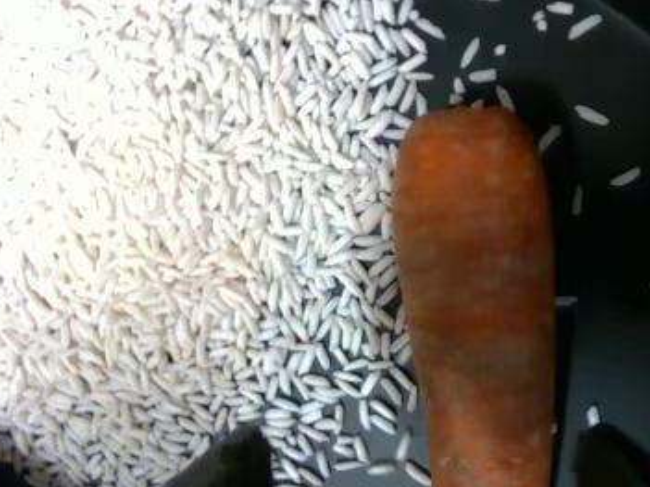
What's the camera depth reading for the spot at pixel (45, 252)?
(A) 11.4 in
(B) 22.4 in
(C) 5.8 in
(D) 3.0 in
(C) 5.8 in
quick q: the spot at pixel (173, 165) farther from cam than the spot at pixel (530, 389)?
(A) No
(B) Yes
(B) Yes
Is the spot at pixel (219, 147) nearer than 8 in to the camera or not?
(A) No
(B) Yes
(B) Yes
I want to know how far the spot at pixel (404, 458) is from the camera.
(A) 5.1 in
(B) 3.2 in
(A) 5.1 in
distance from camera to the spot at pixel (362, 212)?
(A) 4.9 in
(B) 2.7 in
(A) 4.9 in
